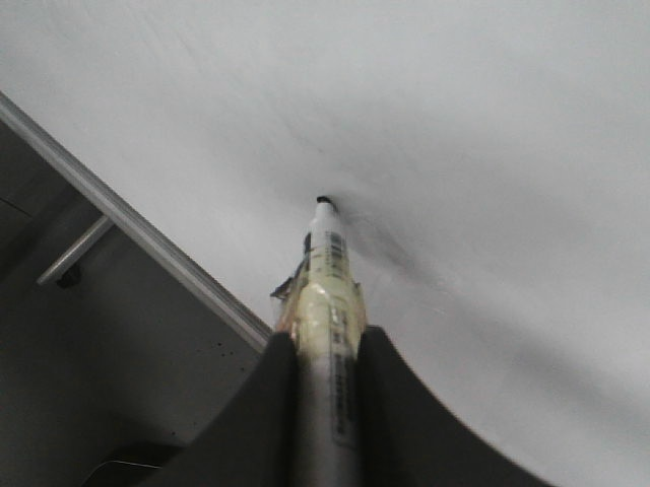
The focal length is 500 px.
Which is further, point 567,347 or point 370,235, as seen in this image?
point 370,235

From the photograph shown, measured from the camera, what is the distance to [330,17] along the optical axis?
0.491 ft

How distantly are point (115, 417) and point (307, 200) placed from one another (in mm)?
1081

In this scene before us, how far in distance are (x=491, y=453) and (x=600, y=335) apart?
95 millimetres

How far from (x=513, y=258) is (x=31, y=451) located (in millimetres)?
1237

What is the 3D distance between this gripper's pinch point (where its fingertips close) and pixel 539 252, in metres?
0.071

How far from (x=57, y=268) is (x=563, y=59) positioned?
4.135ft

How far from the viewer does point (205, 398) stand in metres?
1.077

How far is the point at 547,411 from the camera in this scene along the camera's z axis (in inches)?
6.69

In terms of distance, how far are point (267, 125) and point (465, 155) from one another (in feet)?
0.251

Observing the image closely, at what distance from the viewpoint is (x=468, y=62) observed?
13.2 centimetres

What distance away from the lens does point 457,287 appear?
16.8cm

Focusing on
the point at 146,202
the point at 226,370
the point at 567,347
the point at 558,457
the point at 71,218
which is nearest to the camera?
the point at 567,347

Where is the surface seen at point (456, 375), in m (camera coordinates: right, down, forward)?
(0.048, 0.054, 0.188)

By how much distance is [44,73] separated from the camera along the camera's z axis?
0.862 feet

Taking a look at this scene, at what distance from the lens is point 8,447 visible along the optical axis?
3.525ft

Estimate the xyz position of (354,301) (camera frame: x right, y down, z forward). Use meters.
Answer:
(0.007, 0.018, 0.133)

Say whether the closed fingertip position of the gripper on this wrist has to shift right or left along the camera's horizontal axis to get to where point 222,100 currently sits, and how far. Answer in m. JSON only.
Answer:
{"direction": "left", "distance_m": 0.042}

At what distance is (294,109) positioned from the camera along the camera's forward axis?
174 mm

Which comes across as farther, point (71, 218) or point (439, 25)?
point (71, 218)

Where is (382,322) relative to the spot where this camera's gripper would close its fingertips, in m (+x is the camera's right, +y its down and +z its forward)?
(0.020, 0.004, 0.081)

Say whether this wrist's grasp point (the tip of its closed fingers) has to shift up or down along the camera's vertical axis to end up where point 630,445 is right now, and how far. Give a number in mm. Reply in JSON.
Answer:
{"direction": "down", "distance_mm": 35}

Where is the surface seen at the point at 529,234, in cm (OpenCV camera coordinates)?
(5.8, 0.1, 14.4)

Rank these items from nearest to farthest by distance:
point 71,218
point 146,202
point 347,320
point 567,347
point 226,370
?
point 347,320 → point 567,347 → point 146,202 → point 226,370 → point 71,218

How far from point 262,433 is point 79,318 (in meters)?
1.237

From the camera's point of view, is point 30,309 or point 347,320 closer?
point 347,320

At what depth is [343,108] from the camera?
16.1cm
